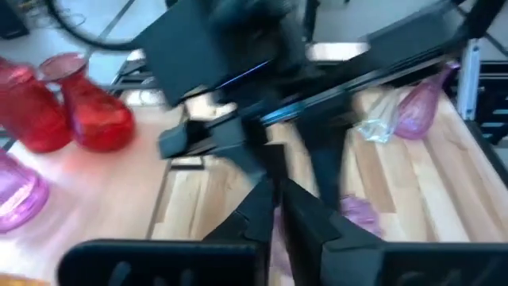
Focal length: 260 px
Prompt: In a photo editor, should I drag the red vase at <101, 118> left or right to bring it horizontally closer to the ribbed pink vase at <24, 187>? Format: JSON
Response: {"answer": "left"}

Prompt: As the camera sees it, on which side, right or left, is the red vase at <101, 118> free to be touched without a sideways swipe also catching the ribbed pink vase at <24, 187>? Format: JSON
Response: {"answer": "right"}

